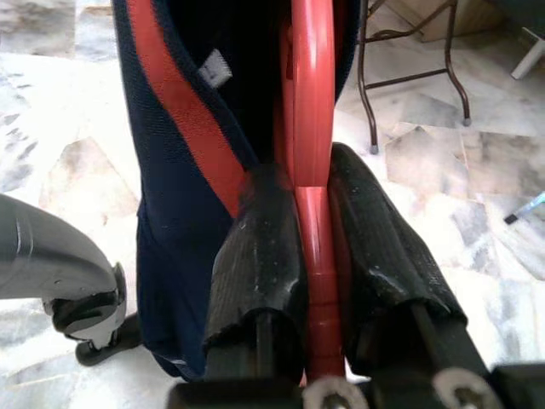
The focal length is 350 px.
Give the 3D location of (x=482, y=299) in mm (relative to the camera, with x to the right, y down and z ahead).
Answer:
(564, 266, 918)

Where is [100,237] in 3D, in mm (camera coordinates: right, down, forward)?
(-442, 94, 880)

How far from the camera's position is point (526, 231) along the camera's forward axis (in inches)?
41.89

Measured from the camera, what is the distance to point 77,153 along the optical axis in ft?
3.33

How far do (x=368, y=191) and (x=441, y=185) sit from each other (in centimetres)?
118.6

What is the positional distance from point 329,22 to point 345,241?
4.3 cm

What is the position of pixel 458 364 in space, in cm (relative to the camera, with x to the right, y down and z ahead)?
(3.4, 3.0, 6.3)

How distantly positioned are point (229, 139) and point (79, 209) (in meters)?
0.97

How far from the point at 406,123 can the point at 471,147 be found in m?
0.25

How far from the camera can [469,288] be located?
932mm

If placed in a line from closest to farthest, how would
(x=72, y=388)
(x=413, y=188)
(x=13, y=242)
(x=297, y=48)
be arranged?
(x=297, y=48), (x=13, y=242), (x=72, y=388), (x=413, y=188)

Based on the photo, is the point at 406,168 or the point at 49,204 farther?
the point at 406,168

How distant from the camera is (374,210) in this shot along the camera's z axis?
0.07m

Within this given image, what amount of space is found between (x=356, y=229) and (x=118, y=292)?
50.2 cm

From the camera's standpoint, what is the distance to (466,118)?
1299 mm

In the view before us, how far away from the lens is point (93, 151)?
3.371 feet

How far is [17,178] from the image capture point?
3.085ft

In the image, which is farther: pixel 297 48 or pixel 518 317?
pixel 518 317

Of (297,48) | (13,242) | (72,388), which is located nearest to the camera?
(297,48)

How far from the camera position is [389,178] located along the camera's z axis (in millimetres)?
1114

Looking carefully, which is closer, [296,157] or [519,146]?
[296,157]

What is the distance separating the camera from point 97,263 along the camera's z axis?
1.349 feet

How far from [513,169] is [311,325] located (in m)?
1.43
